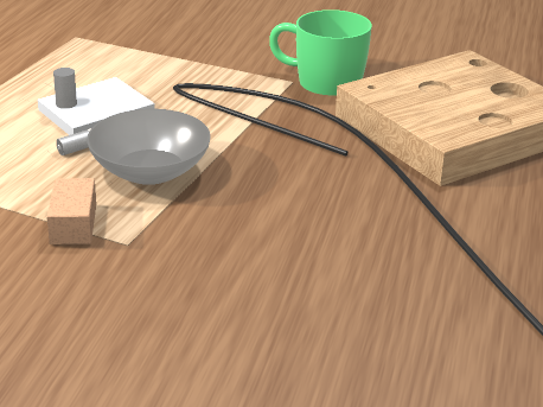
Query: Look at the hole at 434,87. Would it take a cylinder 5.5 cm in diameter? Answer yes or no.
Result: No.
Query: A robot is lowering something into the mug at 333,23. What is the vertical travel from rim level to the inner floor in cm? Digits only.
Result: 7.1
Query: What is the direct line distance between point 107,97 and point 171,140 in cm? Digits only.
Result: 12.7
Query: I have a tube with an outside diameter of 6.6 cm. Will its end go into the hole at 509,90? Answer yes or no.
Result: No.
